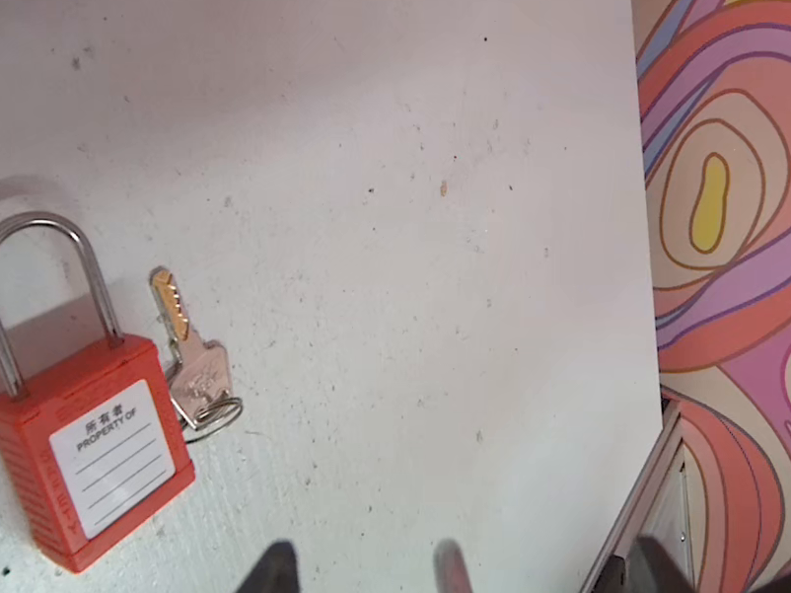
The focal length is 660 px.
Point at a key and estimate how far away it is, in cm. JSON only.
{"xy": [203, 376], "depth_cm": 22.6}
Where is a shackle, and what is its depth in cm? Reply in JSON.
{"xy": [13, 224], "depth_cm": 16.6}
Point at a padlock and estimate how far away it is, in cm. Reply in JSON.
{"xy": [85, 425], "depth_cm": 17.4}
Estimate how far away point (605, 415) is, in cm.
53.9
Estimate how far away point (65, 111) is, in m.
0.188
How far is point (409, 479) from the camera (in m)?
0.324
